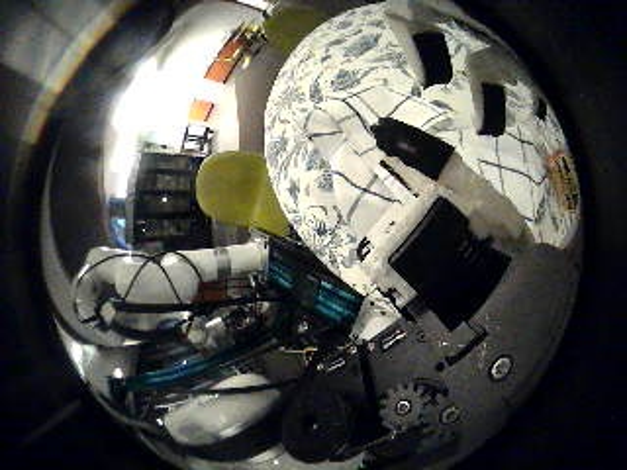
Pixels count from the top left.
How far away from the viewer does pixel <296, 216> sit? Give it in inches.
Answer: 12.3
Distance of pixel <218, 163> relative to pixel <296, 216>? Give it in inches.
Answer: 28.2
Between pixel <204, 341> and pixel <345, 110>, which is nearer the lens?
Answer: pixel <345, 110>
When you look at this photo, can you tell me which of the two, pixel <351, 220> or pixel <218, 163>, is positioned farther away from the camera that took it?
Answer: pixel <218, 163>
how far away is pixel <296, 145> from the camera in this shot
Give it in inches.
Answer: 11.8
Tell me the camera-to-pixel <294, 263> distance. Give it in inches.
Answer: 16.3
